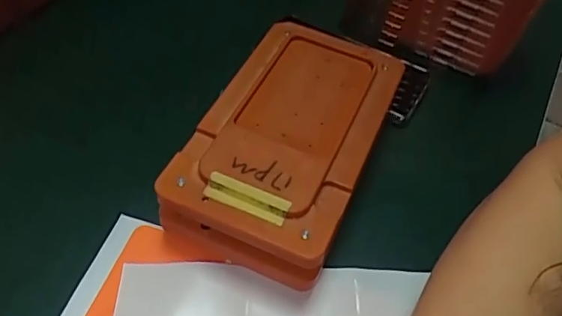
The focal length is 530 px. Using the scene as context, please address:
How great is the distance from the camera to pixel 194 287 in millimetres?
349

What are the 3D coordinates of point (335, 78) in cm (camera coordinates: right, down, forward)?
(4.1, -6.0, 39.7)

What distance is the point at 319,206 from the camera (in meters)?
0.34

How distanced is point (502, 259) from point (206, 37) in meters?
0.62

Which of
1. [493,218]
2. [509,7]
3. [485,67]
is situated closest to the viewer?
[493,218]

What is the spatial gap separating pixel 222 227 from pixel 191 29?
1.719 ft

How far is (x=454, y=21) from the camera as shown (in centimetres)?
48.8

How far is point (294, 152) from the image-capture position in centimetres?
34.7

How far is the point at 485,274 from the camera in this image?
275mm

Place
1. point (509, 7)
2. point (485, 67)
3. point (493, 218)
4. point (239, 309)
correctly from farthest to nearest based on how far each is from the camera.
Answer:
1. point (485, 67)
2. point (509, 7)
3. point (239, 309)
4. point (493, 218)

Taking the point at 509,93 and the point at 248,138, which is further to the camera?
the point at 509,93

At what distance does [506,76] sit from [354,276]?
28.5 centimetres

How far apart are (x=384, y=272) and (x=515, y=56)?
0.899 feet

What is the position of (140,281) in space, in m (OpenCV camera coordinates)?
(-0.094, 0.082, 0.352)

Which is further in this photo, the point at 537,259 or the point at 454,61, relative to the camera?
the point at 454,61

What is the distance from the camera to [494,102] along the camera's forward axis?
51.4cm

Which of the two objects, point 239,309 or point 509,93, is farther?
point 509,93

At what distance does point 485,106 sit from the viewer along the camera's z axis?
20.12 inches

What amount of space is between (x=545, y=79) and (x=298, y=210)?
0.34m

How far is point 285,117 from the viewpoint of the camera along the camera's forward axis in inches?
14.76

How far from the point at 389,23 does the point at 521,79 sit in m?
0.14

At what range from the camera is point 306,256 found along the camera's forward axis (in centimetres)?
31.0

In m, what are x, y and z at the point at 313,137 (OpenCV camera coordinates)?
(0.023, -0.014, 0.365)
